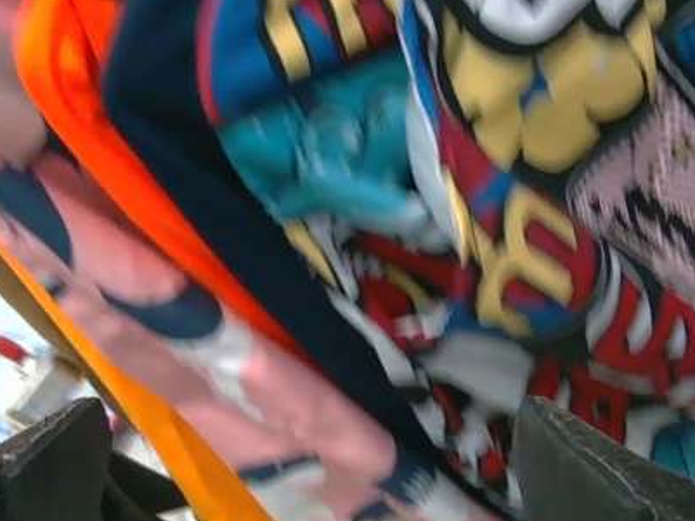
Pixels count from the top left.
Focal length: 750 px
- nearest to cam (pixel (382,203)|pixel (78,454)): pixel (78,454)
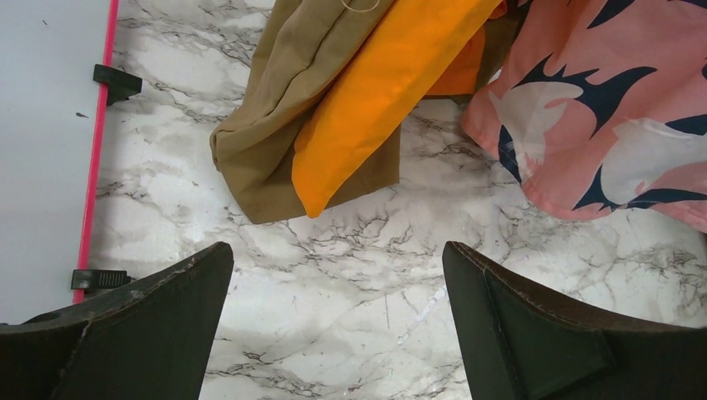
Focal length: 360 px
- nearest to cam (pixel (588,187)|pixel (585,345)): pixel (585,345)
